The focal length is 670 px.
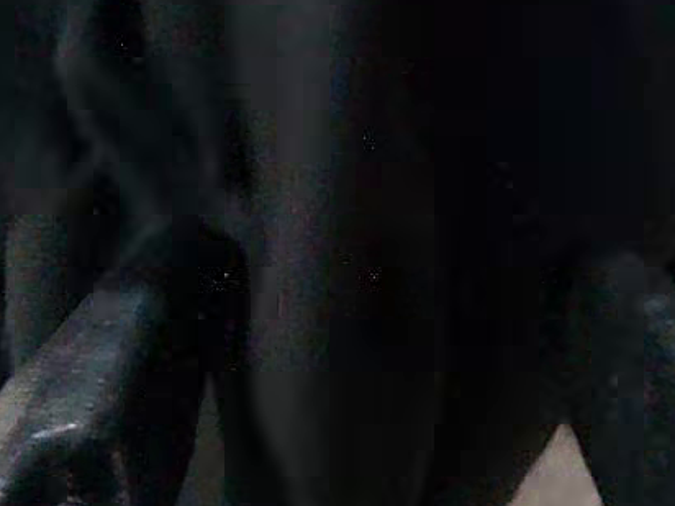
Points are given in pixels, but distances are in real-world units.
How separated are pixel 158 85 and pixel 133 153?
0.041 feet

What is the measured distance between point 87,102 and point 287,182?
35 mm

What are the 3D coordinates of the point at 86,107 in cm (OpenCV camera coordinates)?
(-3.7, -2.1, 9.7)

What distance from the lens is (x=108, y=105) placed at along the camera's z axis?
0.317 ft

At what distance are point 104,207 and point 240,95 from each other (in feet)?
0.116

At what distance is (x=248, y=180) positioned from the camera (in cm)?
9.1

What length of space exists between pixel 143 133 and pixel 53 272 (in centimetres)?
2.8

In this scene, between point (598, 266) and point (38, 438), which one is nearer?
point (38, 438)

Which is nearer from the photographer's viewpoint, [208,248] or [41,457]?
[41,457]

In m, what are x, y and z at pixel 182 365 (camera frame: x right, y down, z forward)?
(-0.017, 0.012, 0.074)

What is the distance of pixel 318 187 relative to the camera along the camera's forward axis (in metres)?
0.083

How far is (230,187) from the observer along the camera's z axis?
96 mm

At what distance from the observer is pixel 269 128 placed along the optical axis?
8.3 cm

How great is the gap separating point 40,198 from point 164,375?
5.8 centimetres

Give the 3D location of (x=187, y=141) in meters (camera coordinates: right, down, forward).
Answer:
(-0.022, -0.016, 0.098)

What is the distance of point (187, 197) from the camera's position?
4.03 inches

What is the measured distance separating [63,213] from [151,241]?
27mm

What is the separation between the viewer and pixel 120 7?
0.290 feet

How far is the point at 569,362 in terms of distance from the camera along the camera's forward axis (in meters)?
0.086

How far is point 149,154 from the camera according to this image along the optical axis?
3.99 inches

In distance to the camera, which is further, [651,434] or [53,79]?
[53,79]
